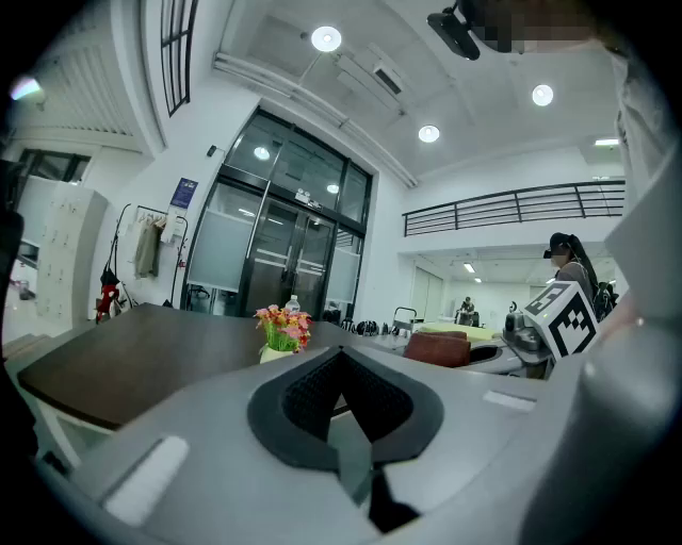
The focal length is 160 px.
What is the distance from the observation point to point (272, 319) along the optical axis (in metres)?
0.419

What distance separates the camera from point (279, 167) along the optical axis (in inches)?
111.83

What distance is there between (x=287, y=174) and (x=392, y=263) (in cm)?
342.8

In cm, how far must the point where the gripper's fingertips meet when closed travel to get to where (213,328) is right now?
75.7

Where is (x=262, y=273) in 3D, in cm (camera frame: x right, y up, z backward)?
(-137.4, -7.2, -268.1)

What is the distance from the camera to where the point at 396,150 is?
376.6 cm

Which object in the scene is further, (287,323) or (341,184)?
(341,184)

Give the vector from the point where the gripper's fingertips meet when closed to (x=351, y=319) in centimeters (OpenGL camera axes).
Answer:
(22.5, -106.9, -332.5)

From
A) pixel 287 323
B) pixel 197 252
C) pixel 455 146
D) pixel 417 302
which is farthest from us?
pixel 417 302

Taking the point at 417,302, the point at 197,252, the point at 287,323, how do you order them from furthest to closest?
the point at 417,302 → the point at 197,252 → the point at 287,323

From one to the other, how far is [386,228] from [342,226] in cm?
131.6

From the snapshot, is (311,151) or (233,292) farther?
(311,151)

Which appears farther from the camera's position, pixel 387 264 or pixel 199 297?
pixel 387 264

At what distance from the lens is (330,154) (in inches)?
141.43

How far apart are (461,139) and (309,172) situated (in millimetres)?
3874

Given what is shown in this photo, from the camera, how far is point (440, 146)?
3.198m

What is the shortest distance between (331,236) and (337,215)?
20.10 inches

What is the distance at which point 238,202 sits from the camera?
243.4 cm

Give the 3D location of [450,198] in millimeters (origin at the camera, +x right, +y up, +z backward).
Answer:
(2973, 1917, -3669)

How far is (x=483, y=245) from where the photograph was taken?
283.1 centimetres

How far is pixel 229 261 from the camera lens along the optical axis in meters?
2.354

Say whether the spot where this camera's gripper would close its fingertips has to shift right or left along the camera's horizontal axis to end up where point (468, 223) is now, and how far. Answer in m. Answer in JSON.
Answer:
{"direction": "right", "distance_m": 3.109}

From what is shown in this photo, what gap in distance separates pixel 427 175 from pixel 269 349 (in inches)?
231.68

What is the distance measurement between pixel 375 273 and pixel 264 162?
3467 millimetres

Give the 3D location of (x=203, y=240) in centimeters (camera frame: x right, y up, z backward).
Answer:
(-219.4, 46.3, -209.3)

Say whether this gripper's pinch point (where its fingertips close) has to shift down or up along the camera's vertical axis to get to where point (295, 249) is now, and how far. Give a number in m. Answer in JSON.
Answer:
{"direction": "up", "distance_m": 0.430}

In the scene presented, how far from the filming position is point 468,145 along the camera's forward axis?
9.208 feet
